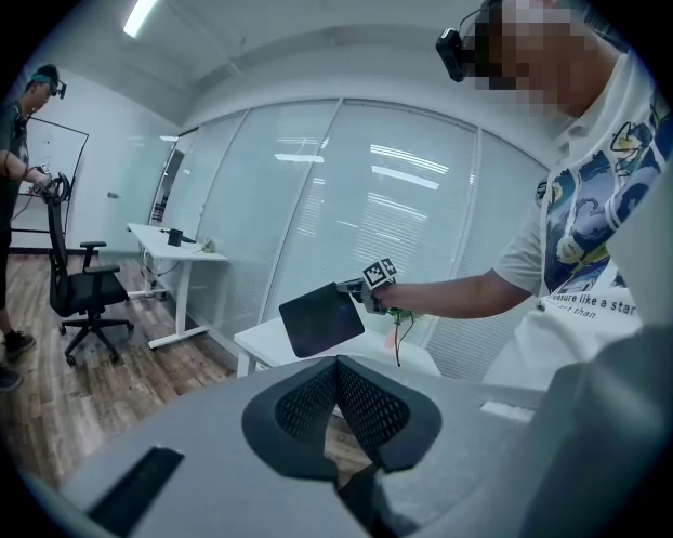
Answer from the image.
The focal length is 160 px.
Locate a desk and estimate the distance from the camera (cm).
column 274, row 343, 53.5cm
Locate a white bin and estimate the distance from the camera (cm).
No white bin in this image.
